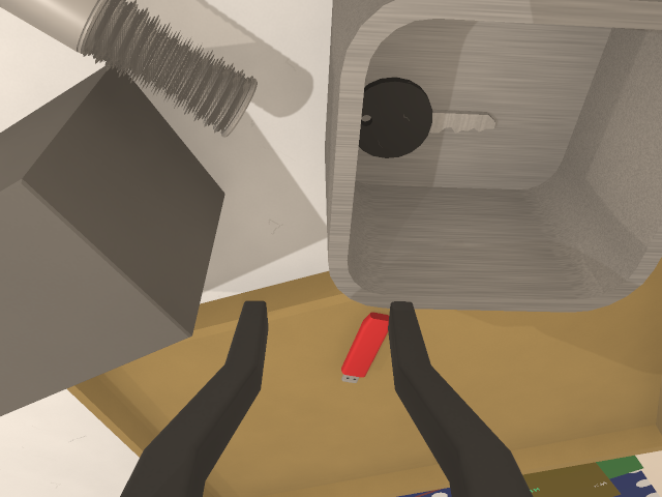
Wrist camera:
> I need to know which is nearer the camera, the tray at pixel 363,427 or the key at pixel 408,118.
key
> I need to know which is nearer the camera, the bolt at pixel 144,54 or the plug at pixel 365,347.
bolt
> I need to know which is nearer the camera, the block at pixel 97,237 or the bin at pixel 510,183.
block
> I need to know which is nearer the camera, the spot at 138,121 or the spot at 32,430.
spot at 138,121
